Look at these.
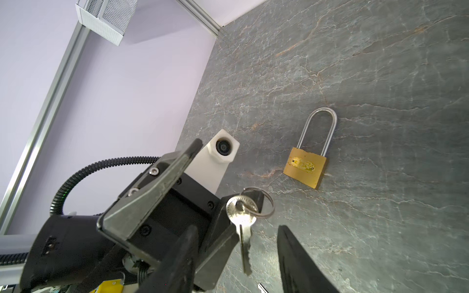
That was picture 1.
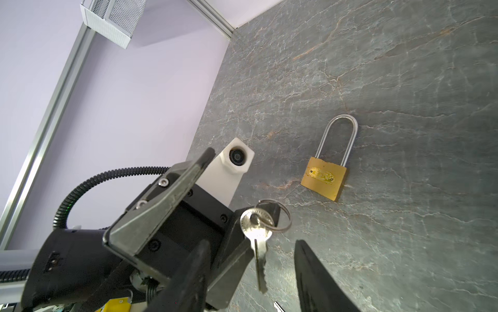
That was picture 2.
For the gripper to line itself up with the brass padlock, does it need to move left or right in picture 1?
right
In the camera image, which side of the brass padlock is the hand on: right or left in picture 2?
left
